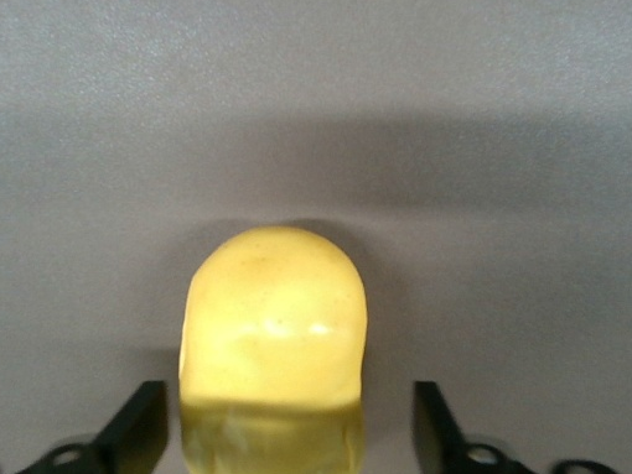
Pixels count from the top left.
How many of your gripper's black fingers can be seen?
Two
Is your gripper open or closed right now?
Open
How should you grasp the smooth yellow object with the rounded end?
Grip it gently by its straight sides, as its surface looks smooth and could slip.
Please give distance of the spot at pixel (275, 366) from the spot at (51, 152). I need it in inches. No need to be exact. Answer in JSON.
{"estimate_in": 4}
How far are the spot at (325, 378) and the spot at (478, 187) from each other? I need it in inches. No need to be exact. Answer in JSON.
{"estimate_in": 3}
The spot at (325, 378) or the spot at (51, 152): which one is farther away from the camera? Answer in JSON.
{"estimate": "spot at (51, 152)"}
